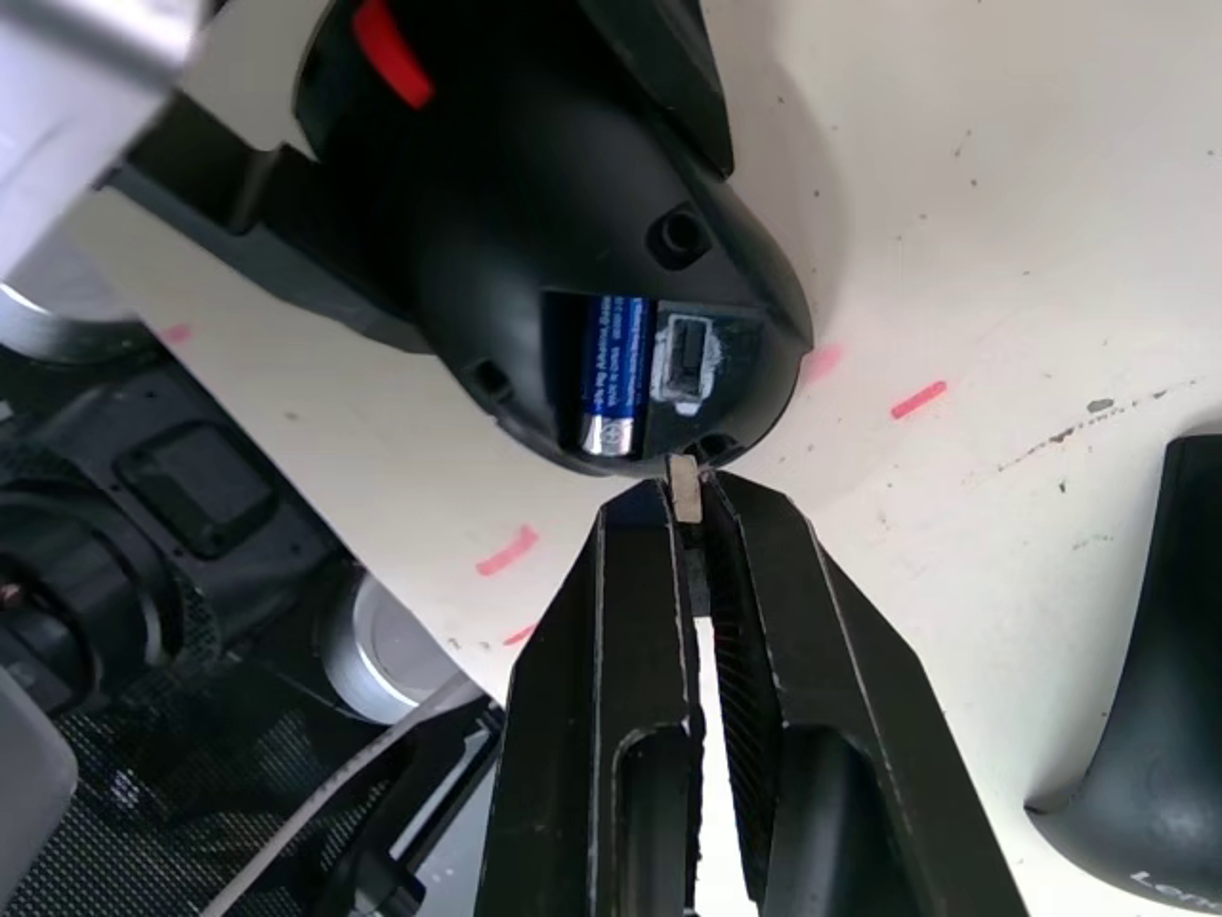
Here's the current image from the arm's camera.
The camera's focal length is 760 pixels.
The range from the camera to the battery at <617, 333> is 5.2in.
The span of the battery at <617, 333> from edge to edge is 0.5in.
